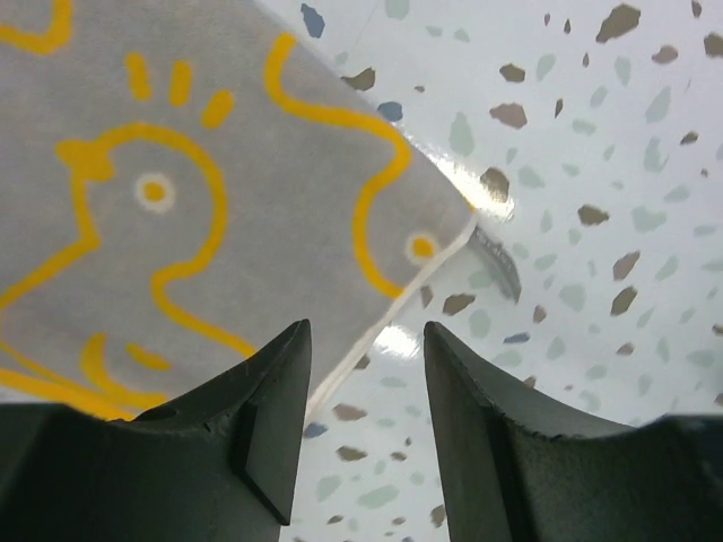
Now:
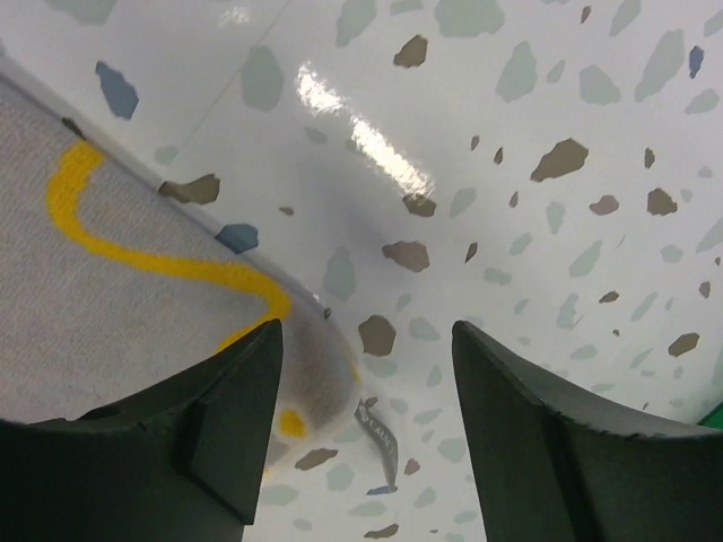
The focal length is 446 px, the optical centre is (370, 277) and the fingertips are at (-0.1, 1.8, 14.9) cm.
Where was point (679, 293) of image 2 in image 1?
out of view
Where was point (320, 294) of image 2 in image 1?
[448, 152]
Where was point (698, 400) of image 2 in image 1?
out of view
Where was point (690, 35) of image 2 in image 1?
out of view
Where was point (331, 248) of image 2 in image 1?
[452, 114]
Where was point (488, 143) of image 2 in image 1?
[557, 18]
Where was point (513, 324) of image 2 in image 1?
[605, 170]
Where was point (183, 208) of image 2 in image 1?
[353, 92]
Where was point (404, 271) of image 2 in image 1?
[509, 128]
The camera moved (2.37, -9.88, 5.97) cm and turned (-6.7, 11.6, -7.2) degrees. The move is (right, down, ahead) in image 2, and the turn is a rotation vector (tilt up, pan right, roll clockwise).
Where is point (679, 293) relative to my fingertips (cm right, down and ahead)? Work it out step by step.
Same point in image 1: out of view, so can't triangulate
Depth ≈ 22.2 cm
Right of the camera ≈ 15.6 cm
Down from the camera ≈ 0.8 cm
Offset = (right, down, depth) - fingertips = (15.6, 0.8, 22.2) - (-0.1, 1.8, 14.9) = (15.7, -1.0, 7.3) cm
Would the fingertips close on that exact spot? no
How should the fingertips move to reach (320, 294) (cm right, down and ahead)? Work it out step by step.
Same point in image 1: (448, 152)
Lens distortion: small
With the camera's turn undone = (448, 152) rotated by (6.7, -11.6, 7.2) degrees = (377, 102)
Disparity in y = 102 - 294 = -192 px
Pixels from centre = 102 - 277 = -175 px
Depth = (focal length × move down - pixels from centre × move ahead) / disparity = (446 × (-9.88) - (-175) × 5.97) / (-192) = (-4406.48 - (-1044.75)) / (-192) = -3361.73 / (-192) = 17.5 cm
Right of the camera = (x - centre x) × depth / focal length = (320 - 370) × 17.5 / 446 = -2.0 cm
Down from the camera = (y - centre y) × depth / focal length = (294 - 277) × 17.5 / 446 = 0.7 cm
Offset = (right, down, depth) - fingertips = (-2.0, 0.7, 17.5) - (-0.1, 1.8, 14.9) = (-1.9, -1.1, 2.6) cm
Would the fingertips close on that exact spot? no
